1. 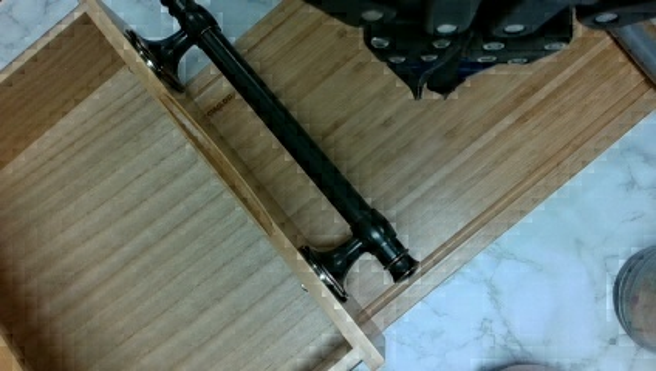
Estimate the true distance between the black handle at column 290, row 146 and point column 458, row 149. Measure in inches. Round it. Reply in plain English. Roughly 6 inches.
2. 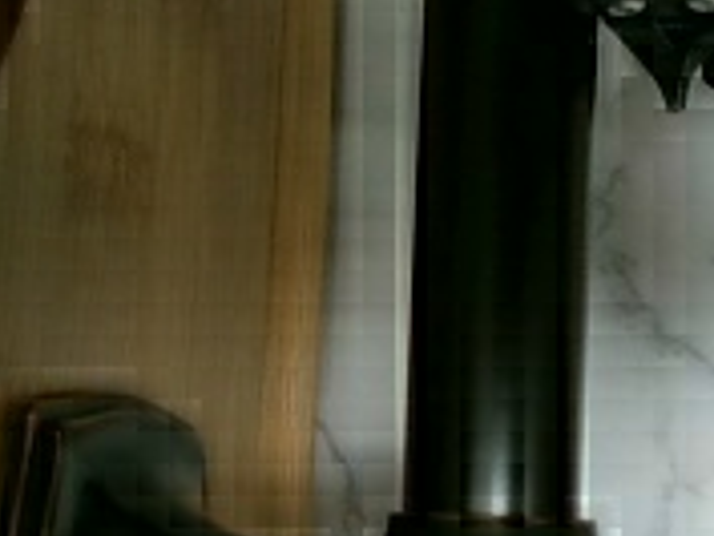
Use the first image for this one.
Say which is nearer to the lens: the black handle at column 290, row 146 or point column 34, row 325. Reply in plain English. The black handle at column 290, row 146 is closer.
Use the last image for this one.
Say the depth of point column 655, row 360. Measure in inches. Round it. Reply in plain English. Roughly 8 inches from the viewpoint.
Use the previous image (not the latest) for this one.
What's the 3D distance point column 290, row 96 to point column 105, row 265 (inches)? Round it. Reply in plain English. Just about 9 inches.
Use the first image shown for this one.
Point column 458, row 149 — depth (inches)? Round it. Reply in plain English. Maybe 17 inches.
